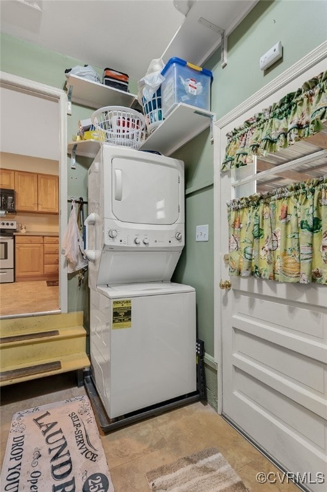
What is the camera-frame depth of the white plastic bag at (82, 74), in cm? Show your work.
Edge pixels: (64, 70), (100, 80)
Physical size across the line of sight ≈ 31.9 cm
Apparent size = sqrt((100 - 64)^2 + (80 - 70)^2) = 37 px
Focal length ≈ 240 px
Distance from the camera = focal length * physical size / apparent size = 240 * 31.9 / 37 = 206.9 cm
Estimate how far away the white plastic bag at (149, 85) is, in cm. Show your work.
Edge pixels: (162, 61), (138, 101)
Physical size across the line of sight ≈ 36.2 cm
Apparent size = sqrt((162 - 138)^2 + (101 - 61)^2) = 47 px
Distance from the camera = focal length * physical size / apparent size = 240 * 36.2 / 47 = 184.9 cm
